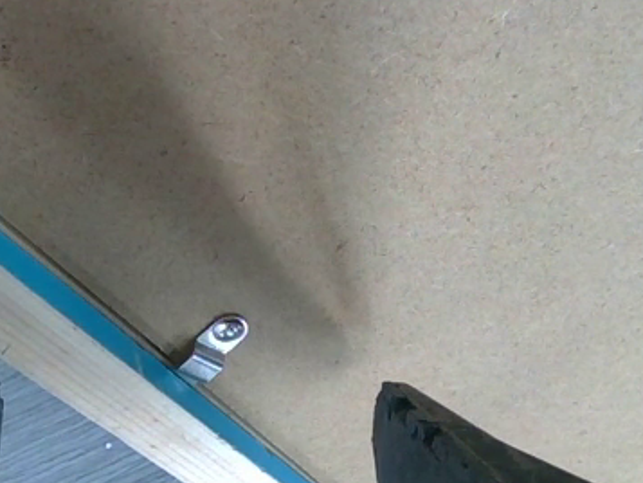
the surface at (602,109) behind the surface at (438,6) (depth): 20mm
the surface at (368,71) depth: 125mm
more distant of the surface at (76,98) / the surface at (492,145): the surface at (492,145)
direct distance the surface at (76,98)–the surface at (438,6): 56mm
